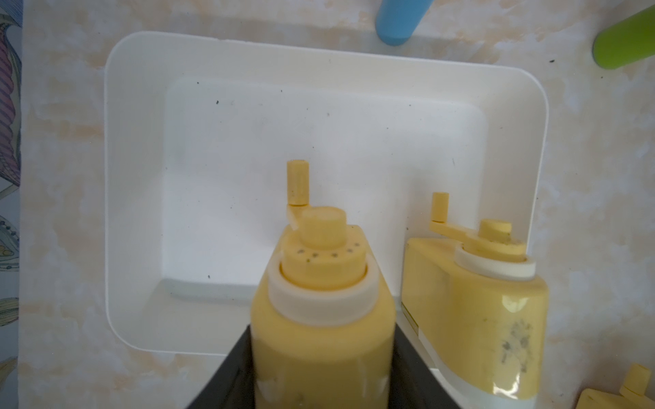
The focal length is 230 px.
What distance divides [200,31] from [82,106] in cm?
10.6

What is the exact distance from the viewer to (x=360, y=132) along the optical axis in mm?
178

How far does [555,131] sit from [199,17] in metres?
0.29

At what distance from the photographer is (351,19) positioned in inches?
6.84

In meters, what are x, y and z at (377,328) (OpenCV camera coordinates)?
(0.015, 0.033, 0.063)

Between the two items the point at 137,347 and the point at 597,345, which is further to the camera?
the point at 597,345

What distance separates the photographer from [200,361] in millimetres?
196

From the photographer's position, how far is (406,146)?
180 millimetres

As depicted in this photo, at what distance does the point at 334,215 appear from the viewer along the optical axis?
0.233ft

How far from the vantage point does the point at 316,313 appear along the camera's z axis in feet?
0.20

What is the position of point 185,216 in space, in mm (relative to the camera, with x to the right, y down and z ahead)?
(-110, 13, 182)

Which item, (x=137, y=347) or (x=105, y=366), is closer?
(x=137, y=347)

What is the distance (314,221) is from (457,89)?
159mm

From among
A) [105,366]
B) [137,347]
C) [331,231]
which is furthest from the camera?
[105,366]

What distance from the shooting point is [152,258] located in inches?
6.94

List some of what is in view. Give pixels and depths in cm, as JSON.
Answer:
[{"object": "yellow pencil sharpener", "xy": [319, 311], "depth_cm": 6.1}]

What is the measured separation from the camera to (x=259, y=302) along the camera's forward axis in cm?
6.8
